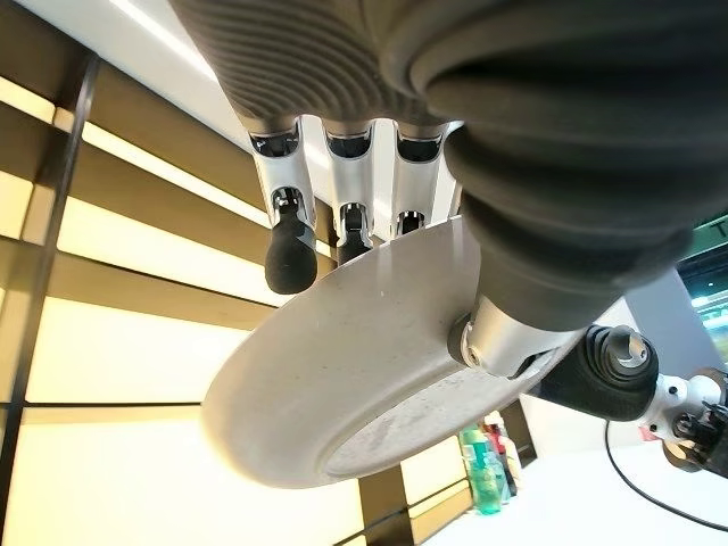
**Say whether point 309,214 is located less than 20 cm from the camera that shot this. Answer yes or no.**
yes

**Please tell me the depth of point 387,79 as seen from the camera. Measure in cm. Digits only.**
6.7

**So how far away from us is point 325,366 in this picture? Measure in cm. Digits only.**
11.8

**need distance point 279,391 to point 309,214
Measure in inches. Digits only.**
2.7

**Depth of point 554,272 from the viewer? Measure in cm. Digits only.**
6.3

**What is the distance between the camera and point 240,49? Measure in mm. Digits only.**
72

